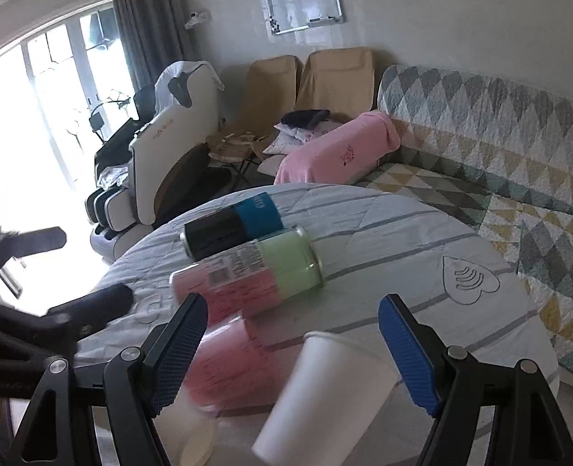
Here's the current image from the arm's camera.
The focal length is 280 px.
Depth reading at the point at <183, 197>? Report lengths in meters.
Answer: 1.76
closer one? the point at <400, 131> / the point at <201, 109>
Answer: point at <400, 131>
Along the camera's depth axis, how much farther is the point at <140, 228> than the point at <403, 428>? Report lengths in meters.
Answer: 1.40
How far does the camera sit from the point at <488, 260>? Report lengths in meters.
Answer: 0.23
I need the actual distance from the point at <260, 14> to the point at <403, 428>, not the on-screen one. Report lengths in meters.
Answer: 2.11
What's the depth to the point at <260, 14>? Report lengths in meters.
Answer: 1.46
Could you tell me how far apart the point at <201, 109> and the point at <488, 260> really are? Report lengths in meters.
Answer: 1.91
